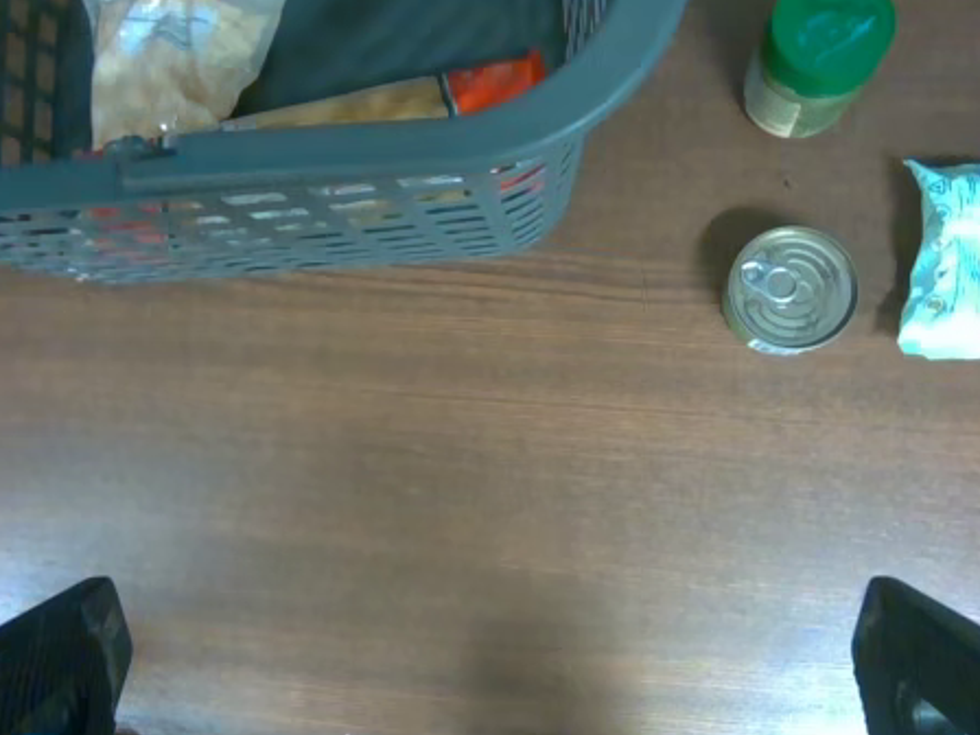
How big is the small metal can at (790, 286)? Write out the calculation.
True size ~ 7.8 cm
Endpoints: (790, 226), (790, 355)
Apparent size = 355 - 226 = 129 px
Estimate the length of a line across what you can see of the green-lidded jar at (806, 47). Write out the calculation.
True size ~ 6.4 cm
Endpoints: (765, 27), (869, 79)
Apparent size = sqrt((869 - 765)**2 + (79 - 27)**2) = 116 px
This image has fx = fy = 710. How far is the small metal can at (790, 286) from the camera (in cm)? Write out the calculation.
Distance = focal length * true size / apparent size = 710 * 7.8 / 129 = 42.9 cm
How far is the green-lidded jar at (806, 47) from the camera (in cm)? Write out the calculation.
Distance = focal length * true size / apparent size = 710 * 6.4 / 116 = 39.2 cm
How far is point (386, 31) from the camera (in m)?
0.491
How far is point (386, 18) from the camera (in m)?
0.492
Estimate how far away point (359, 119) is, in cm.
44.6
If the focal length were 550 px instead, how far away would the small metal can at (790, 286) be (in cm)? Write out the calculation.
Distance = focal length * true size / apparent size = 550 * 7.8 / 129 = 33.3 cm
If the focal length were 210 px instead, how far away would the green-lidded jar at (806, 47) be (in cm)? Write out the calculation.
Distance = focal length * true size / apparent size = 210 * 6.4 / 116 = 11.6 cm
